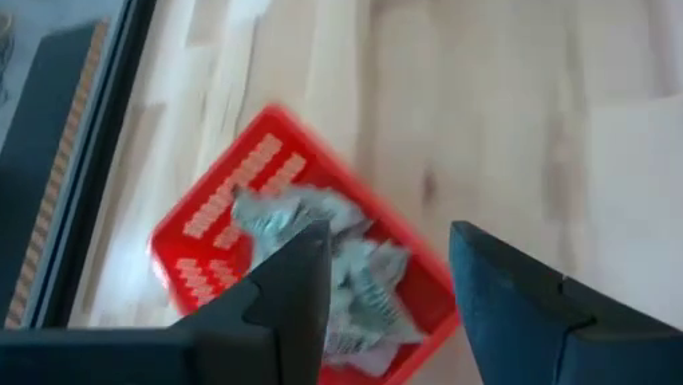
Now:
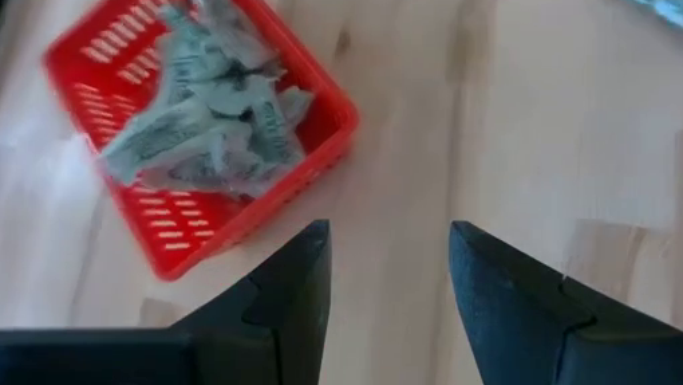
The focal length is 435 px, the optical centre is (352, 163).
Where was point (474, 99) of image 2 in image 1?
[584, 239]
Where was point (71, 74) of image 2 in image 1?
[168, 252]
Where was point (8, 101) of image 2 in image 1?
[110, 269]
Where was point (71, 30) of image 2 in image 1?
[171, 215]
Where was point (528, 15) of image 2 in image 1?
[624, 141]
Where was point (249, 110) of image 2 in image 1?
[347, 277]
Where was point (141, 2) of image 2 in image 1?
[231, 178]
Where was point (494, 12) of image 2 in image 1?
[586, 142]
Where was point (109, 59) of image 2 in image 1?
[200, 234]
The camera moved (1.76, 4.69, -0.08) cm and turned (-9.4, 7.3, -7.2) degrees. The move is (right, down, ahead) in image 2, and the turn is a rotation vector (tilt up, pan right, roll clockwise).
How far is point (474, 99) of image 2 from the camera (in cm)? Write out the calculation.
In image 1: (584, 239)
Lens distortion: small
Corrected for the turn = (584, 239) rotated by (9.4, -7.3, 7.2) degrees = (507, 188)
Parallax in y = 188 − 99 = 89 px
Pixels from centre = 188 − 163 = 25 px
Depth = (focal length × move down − pixels from centre × move ahead) / parallax = (435 × 4.69 − 25 × (-0.08)) / 89 = (2040.15 − (-2)) / 89 = 2042.15 / 89 = 22.9 cm
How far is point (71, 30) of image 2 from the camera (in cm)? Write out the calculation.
In image 1: (171, 215)
Lens distortion: small
Corrected for the turn = (171, 215) rotated by (9.4, -7.3, 7.2) degrees = (101, 116)
Parallax in y = 116 − 30 = 86 px
Pixels from centre = 116 − 163 = -47 px
Depth = (focal length × move down − pixels from centre × move ahead) / parallax = (435 × 4.69 − (-47) × (-0.08)) / 86 = (2040.15 − 3.76) / 86 = 2036.39 / 86 = 23.7 cm
